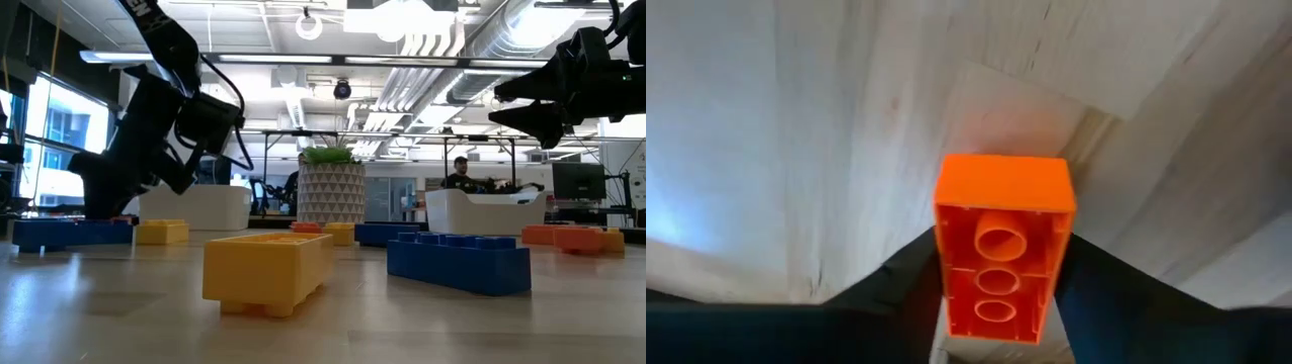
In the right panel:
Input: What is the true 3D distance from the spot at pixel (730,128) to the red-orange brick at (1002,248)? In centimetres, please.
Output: Approx. 8.5 centimetres.
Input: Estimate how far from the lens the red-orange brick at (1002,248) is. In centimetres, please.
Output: Approx. 8.1 centimetres.
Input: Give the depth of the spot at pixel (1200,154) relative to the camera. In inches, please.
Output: Approx. 3.2 inches.
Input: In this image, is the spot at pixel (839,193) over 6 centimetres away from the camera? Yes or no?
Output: Yes.
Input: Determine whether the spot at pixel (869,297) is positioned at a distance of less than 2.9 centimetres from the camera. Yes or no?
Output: No.
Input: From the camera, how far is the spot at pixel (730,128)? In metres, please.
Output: Approx. 0.094 metres.
